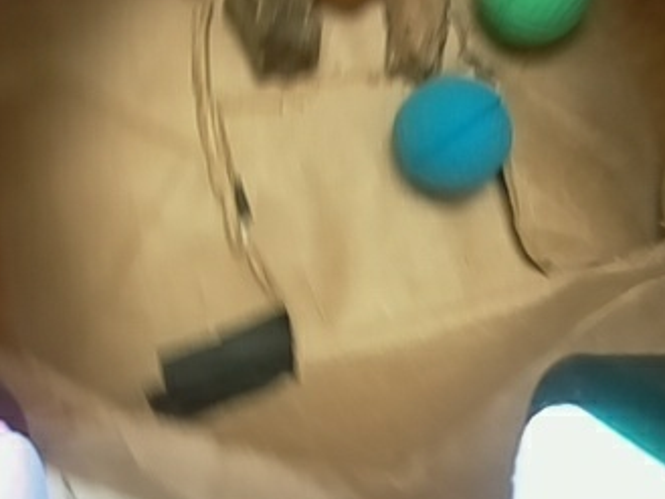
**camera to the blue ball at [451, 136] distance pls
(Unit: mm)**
216 mm

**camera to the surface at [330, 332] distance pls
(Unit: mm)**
239 mm

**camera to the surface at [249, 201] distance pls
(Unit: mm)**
238 mm

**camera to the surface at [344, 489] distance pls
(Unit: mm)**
121 mm

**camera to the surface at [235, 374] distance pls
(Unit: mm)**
233 mm

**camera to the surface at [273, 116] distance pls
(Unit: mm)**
241 mm

